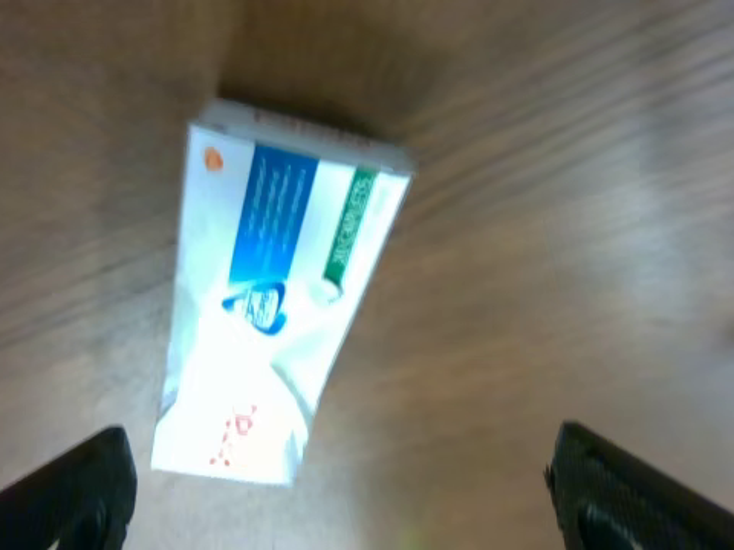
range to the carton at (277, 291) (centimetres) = 12.7
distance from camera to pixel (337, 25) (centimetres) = 12.0
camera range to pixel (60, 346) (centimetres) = 16.7
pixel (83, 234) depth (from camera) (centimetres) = 14.4
